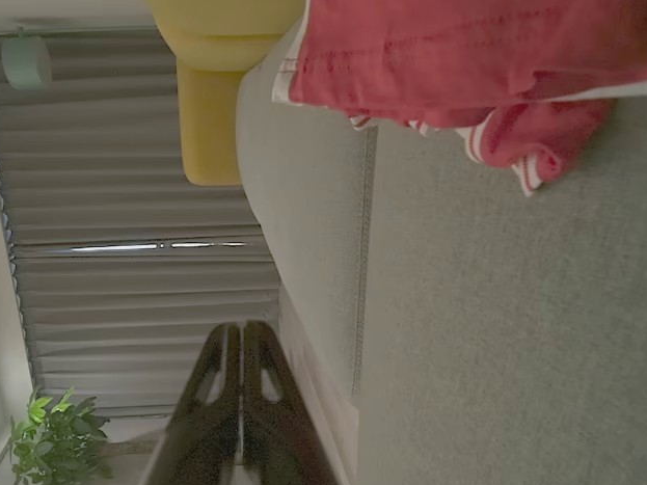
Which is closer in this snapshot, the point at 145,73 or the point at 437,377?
the point at 437,377

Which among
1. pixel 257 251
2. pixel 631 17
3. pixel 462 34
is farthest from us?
pixel 257 251

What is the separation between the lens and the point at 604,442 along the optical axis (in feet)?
0.53

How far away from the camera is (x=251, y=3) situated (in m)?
1.01

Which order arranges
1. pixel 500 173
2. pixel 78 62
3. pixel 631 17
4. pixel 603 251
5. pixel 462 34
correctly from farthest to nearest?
pixel 78 62, pixel 500 173, pixel 603 251, pixel 462 34, pixel 631 17

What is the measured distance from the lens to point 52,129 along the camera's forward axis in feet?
10.93

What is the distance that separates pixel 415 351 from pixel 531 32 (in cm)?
19.5

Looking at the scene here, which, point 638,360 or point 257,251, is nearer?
point 638,360

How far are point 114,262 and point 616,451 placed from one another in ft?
12.59

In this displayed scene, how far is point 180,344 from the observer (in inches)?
152.85

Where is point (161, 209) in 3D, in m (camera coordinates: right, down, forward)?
(-1.162, -0.246, 3.603)

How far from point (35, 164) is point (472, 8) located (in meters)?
3.84

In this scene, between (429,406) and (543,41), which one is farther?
(429,406)

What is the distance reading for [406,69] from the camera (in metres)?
0.16

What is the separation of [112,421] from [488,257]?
432.4 cm

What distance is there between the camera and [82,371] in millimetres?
3778

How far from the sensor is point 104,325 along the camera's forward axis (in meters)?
3.73

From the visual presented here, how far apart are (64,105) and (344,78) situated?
3.68 m

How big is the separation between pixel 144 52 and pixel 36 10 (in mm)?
843

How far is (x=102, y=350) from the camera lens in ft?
12.39

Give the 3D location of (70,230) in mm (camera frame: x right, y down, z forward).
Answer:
(-1830, -104, 3510)

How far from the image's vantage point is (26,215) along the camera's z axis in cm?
343.1

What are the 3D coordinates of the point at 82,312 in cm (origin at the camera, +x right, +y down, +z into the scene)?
(-184.1, 52.3, 367.4)
